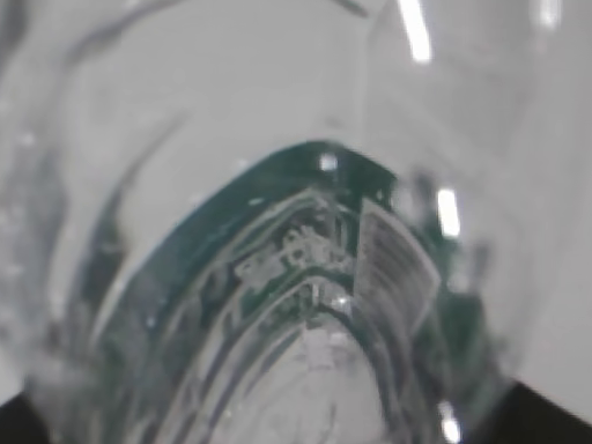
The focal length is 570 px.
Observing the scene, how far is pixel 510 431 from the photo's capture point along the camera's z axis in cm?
7.1

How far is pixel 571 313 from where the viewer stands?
33.8 centimetres

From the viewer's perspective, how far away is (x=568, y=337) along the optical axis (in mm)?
337

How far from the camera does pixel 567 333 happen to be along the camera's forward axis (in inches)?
13.26

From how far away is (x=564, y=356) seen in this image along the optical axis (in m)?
0.335

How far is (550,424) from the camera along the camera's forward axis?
73 mm

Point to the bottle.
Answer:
[189,103]

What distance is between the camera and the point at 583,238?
34.3cm
